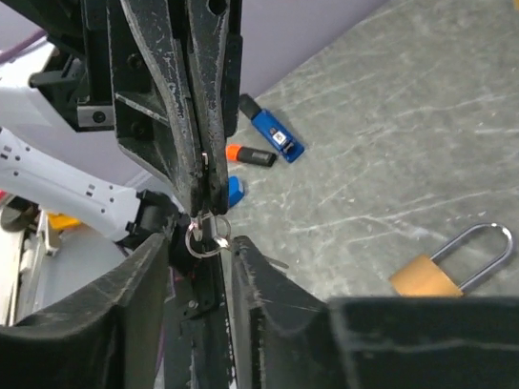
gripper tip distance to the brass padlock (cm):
33.2
